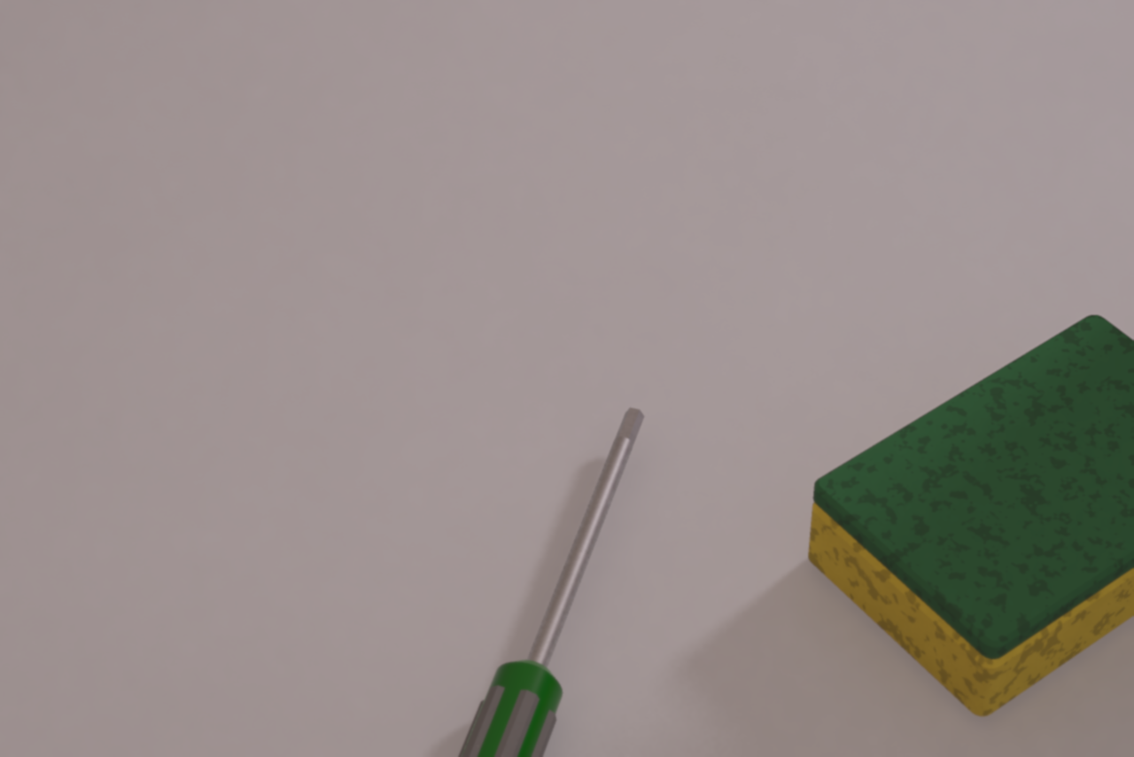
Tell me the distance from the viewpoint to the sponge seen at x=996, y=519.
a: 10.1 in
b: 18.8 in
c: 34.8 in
b: 18.8 in
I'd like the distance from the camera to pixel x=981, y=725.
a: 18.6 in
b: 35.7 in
a: 18.6 in
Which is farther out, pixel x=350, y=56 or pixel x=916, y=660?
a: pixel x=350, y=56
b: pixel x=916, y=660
a: pixel x=350, y=56
